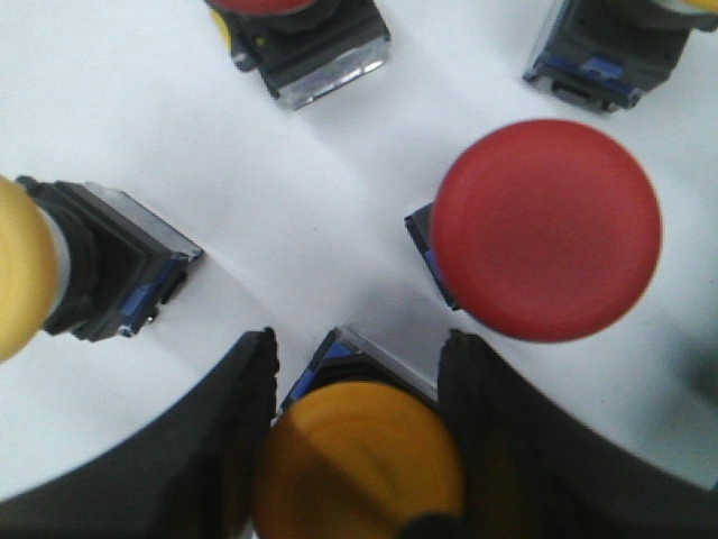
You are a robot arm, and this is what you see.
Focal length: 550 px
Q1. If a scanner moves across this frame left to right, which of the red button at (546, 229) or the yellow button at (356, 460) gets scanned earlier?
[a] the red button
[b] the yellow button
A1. [b]

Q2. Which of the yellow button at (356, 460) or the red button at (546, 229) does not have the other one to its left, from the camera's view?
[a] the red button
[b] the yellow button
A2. [b]

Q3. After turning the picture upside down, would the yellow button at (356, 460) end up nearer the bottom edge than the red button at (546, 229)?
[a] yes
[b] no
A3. [b]

